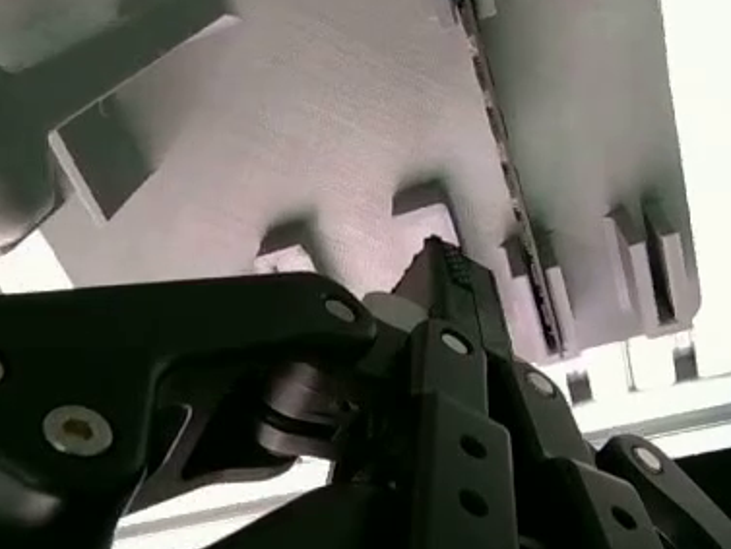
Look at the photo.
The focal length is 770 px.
In terms of distance to the camera, between point (349, 82) and point (586, 515) the larger belongs to point (349, 82).
In terms of distance to the camera, between point (691, 191) and point (456, 367) the larger belongs to point (691, 191).
The photo places point (404, 194) at a depth of 248mm.
Point (92, 142) appears at a camera distance of 223mm.
